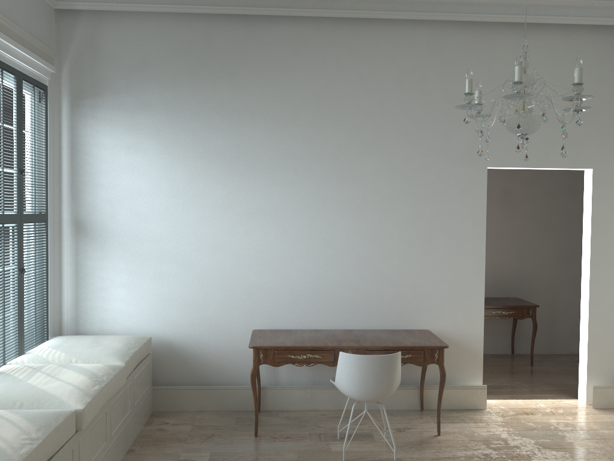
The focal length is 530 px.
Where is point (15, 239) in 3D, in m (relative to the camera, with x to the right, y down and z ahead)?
(-1.96, 0.06, 3.56)

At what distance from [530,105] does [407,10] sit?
216 cm

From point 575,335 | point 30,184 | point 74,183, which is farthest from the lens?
point 575,335

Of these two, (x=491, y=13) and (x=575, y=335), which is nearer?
(x=491, y=13)

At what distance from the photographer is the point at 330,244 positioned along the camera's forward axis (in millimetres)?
4385

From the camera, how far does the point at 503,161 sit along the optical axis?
443 cm

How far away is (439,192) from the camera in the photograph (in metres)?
4.42

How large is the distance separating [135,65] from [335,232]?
6.87ft

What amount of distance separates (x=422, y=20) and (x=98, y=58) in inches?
104

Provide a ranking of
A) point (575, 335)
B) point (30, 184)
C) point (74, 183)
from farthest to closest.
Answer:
point (575, 335) → point (74, 183) → point (30, 184)

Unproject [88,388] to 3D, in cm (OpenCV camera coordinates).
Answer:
(-120, 87, 292)

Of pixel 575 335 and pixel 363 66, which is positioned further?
pixel 575 335

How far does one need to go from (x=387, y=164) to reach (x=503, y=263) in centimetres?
253

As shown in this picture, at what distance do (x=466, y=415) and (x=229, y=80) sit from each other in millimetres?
3296

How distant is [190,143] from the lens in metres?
4.31

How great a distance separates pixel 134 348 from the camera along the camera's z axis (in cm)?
381

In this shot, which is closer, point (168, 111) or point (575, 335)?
point (168, 111)

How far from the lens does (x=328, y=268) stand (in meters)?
4.39

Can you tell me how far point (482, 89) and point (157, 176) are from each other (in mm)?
2764

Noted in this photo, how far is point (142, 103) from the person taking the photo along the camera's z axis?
168 inches

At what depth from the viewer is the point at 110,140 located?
4.27m

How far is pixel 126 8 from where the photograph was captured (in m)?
4.15

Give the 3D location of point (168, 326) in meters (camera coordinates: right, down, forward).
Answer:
(-1.13, 0.78, 4.35)
